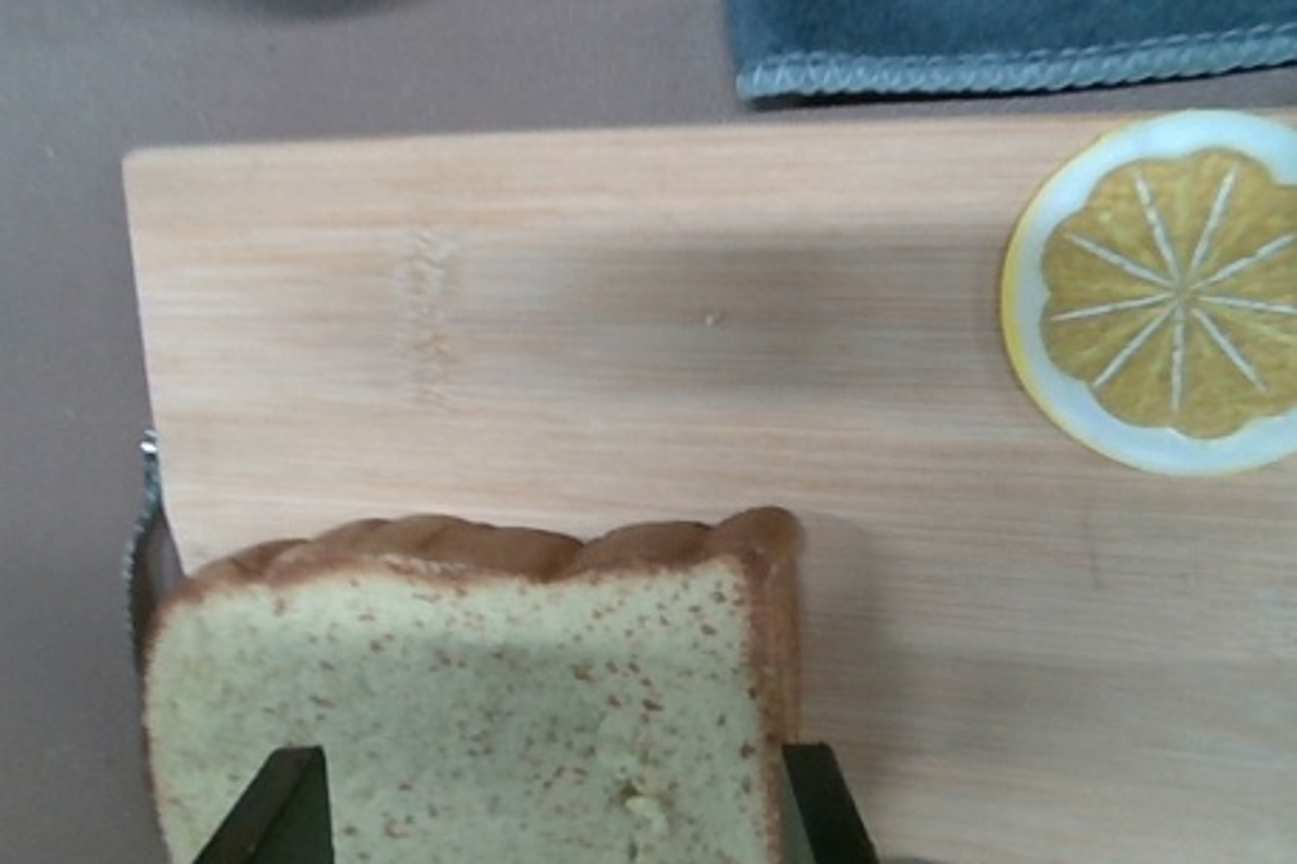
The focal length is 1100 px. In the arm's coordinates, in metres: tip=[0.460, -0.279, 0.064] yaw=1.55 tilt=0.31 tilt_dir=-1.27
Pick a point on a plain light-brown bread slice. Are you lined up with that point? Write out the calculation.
Plain light-brown bread slice: at (547, 715)
Spot straight below the gripper: (632, 662)
Offset right in the picture ≈ -0.017 m
Offset up in the picture ≈ -0.013 m
Picture right, in the arm's axes = (cos(yaw), sin(yaw)) = (cos(1.55), sin(1.55)) = (0.021, 1.000)
Picture up, in the arm's axes = (-sin(yaw), cos(yaw)) = (-1.000, 0.021)
Move = offset right × picture right + offset up × picture up = -0.017 × (0.021, 1.000) + (-0.013) × (-1.000, 0.021) = (0.013, -0.017) m
New position = tip + move = (0.460, -0.279) + (0.013, -0.017) = (0.473, -0.296) m
Length of the move = √(0.013² + (-0.017)²) = 0.021 m
Lined up (within 0.02 m)? 0.021 ≥ 0.02, so no
